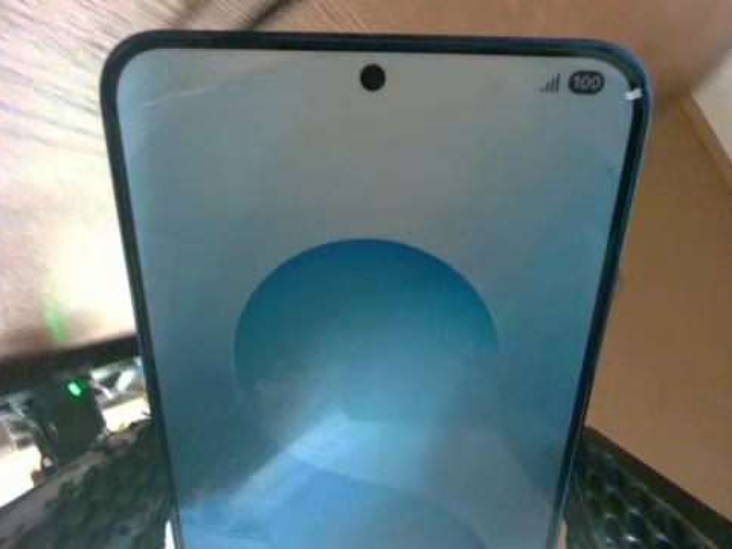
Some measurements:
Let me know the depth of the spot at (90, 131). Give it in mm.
About 180 millimetres from the camera.

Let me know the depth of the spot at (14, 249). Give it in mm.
About 236 millimetres from the camera.

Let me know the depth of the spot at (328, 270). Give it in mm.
About 76 millimetres from the camera.

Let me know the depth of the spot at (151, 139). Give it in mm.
About 69 millimetres from the camera.

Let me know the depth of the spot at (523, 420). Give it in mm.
About 85 millimetres from the camera.

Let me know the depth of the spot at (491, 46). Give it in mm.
About 65 millimetres from the camera.

